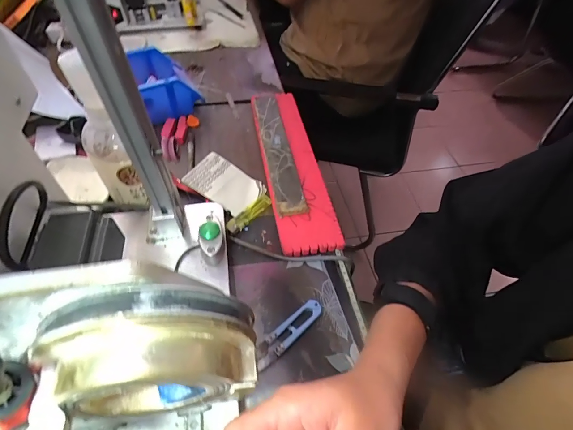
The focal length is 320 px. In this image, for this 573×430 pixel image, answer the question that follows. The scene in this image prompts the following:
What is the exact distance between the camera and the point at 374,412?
0.658ft

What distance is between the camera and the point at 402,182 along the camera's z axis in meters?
1.36

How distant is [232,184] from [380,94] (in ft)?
1.46

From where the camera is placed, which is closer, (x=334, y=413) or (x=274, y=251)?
(x=334, y=413)

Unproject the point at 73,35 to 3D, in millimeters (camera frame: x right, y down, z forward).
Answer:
(-140, -118, 213)

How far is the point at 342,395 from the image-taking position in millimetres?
204

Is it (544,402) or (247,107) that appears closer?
(544,402)

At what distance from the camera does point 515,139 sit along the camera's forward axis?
5.030 feet

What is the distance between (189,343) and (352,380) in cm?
11.8

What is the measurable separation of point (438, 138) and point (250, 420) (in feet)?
5.45

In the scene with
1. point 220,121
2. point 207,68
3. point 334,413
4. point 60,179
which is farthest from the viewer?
point 207,68

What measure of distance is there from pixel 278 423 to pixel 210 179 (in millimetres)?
340

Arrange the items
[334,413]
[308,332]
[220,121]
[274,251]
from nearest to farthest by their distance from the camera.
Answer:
[334,413] → [308,332] → [274,251] → [220,121]

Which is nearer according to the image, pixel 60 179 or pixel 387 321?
pixel 387 321

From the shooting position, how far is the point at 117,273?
162mm

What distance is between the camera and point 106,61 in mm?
230

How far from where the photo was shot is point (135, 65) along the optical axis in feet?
1.80

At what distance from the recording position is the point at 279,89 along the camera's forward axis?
0.65m

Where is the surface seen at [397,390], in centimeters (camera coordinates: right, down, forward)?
(7.7, 12.2, 22.5)

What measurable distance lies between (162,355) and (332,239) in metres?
0.29

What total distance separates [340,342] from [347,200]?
107.4 cm

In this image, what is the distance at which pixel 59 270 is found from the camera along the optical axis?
159mm

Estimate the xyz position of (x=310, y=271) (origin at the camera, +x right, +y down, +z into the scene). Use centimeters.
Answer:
(3.0, 7.1, 40.3)
